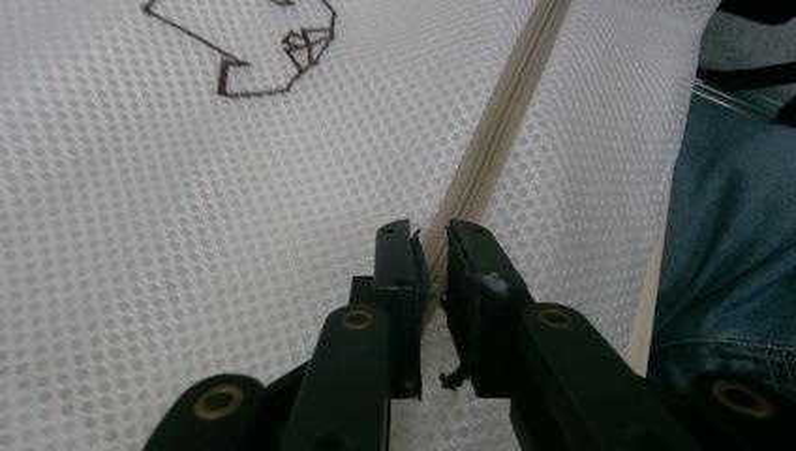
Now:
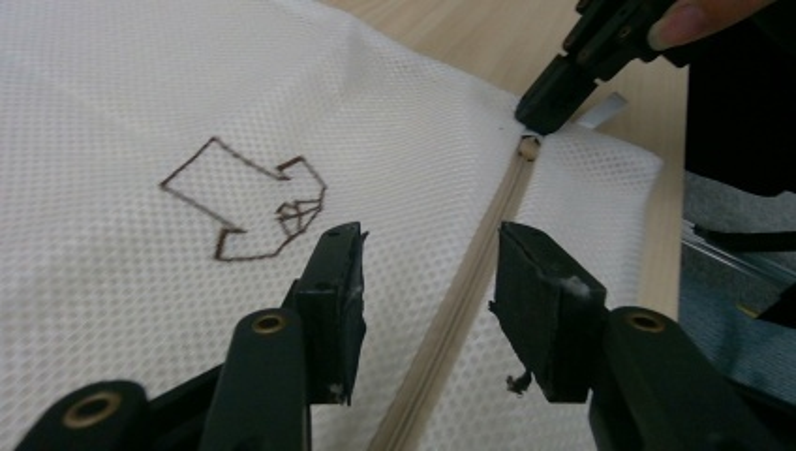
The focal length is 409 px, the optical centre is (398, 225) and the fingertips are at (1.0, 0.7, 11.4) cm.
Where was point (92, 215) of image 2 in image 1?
[70, 41]
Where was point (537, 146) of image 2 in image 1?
out of view
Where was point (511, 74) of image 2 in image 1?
out of view
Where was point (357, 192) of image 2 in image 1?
[373, 18]
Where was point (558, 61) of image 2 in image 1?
out of view
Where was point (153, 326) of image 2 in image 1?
[162, 163]
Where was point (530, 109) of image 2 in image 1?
out of view
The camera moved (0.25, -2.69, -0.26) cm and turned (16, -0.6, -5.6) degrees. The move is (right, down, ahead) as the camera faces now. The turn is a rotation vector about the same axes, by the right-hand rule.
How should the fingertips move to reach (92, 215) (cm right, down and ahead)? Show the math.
Match in image 1: (70, 41)
Lens distortion: small
With the camera's turn undone = (70, 41) rotated by (-16, 0.6, 5.6) degrees = (117, 140)
Parallax in y = 140 - 215 = -75 px
Pixels from centre = 140 - 225 = -85 px
Depth = (focal length * move down - pixels from centre * move ahead) / parallax = (409 * (-2.69) - (-85) * (-0.26)) / (-75) = (-1100.21 - 22.1) / (-75) = -1122.31 / (-75) = 15.0 cm
Right of the camera = (x - centre x) * depth / focal length = (92 - 398) * 15.0 / 409 = -11.2 cm
Down from the camera = (y - centre y) * depth / focal length = (215 - 225) * 15.0 / 409 = -0.4 cm
Offset = (right, down, depth) - fingertips = (-11.2, -0.4, 15.0) - (1.0, 0.7, 11.4) = (-12.2, -1.1, 3.6) cm
Would the fingertips close on that exact spot? no
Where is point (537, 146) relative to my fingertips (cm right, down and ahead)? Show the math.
Match in image 1: out of view, so can't triangulate
Estimated depth ≈ 22.4 cm
Right of the camera = (x - centre x) * depth / focal length = (537 - 398) * 22.4 / 409 = 7.6 cm
Down from the camera = (y - centre y) * depth / focal length = (146 - 225) * 22.4 / 409 = -4.3 cm
Offset = (right, down, depth) - fingertips = (7.6, -4.3, 22.4) - (1.0, 0.7, 11.4) = (6.6, -5.0, 11.0) cm
Would the fingertips close on that exact spot? no
